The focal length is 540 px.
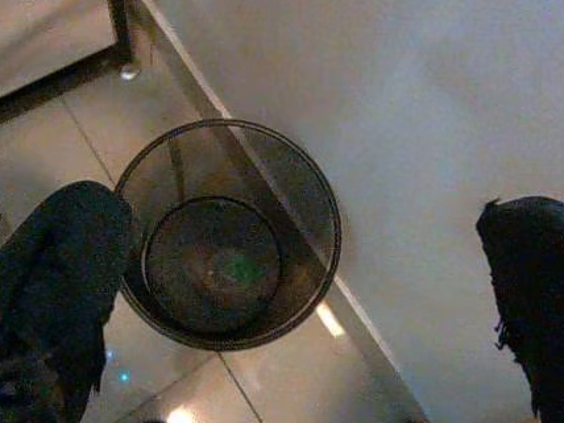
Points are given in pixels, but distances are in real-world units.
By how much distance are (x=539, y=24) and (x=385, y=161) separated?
206 mm

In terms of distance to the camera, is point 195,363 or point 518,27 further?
point 195,363

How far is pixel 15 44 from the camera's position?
0.75 metres

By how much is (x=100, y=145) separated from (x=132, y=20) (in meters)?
0.20

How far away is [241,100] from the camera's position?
2.170 ft

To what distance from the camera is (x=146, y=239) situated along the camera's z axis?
0.70 m

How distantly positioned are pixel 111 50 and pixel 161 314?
421 mm

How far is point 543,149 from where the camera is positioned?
0.30 meters

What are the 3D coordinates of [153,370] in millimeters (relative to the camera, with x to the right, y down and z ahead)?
(-167, 205, 703)

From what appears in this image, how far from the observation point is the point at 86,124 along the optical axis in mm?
764

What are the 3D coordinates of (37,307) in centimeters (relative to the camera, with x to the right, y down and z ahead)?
(-3.1, 1.2, 6.7)

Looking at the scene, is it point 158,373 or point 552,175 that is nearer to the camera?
point 552,175

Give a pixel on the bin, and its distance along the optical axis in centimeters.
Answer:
(335, 239), 59.0 centimeters

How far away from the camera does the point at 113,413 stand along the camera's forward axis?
0.69 m

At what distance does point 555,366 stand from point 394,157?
366 millimetres

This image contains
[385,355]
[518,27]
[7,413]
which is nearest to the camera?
[7,413]

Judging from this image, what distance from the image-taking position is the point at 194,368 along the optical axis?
708 mm

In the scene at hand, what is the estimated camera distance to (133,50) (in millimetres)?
798
